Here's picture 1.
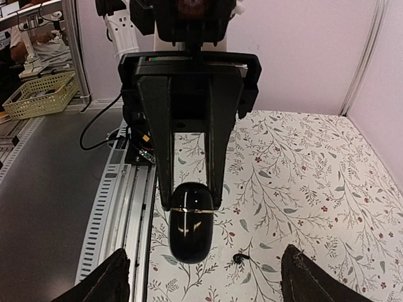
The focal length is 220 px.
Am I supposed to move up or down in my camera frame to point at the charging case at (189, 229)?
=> The answer is up.
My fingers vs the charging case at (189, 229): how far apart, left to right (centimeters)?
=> Should be 0.7 centimeters to the left.
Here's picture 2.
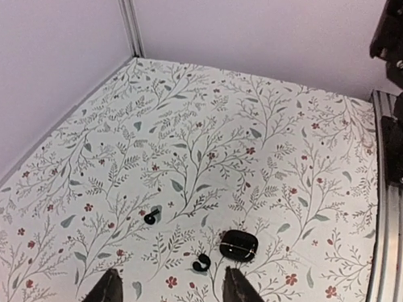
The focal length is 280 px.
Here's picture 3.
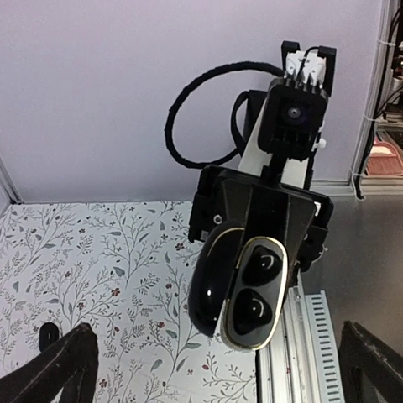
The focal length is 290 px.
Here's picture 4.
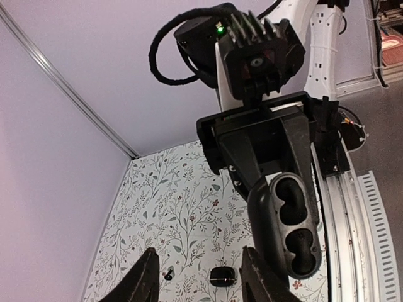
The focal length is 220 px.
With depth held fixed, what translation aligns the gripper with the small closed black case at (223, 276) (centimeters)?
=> 4.6 centimeters to the right and 30.9 centimeters down.
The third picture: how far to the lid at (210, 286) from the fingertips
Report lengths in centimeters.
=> Distance is 2.2 centimeters.
